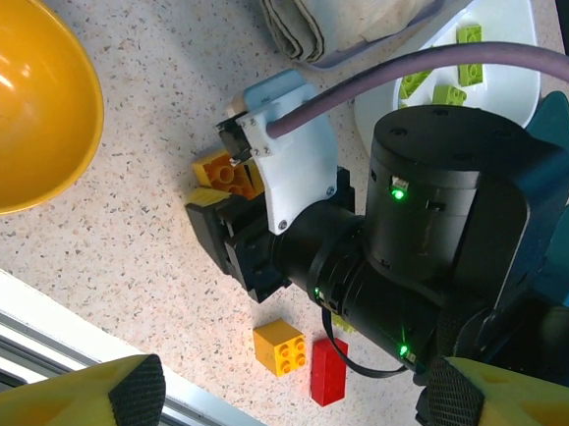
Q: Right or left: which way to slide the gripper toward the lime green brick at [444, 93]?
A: Confirmed: right.
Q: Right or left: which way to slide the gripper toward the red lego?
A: Confirmed: right.
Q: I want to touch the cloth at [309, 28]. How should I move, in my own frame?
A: It needs 1 centimeter right, 8 centimeters up and 25 centimeters forward.
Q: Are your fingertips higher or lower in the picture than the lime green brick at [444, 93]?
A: The fingertips are lower in the picture.
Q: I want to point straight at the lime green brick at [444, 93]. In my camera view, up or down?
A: Shift up, then it points at the lime green brick at [444, 93].
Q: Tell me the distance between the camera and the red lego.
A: About 39 centimeters.
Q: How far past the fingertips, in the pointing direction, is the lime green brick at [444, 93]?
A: Approx. 38 centimeters.
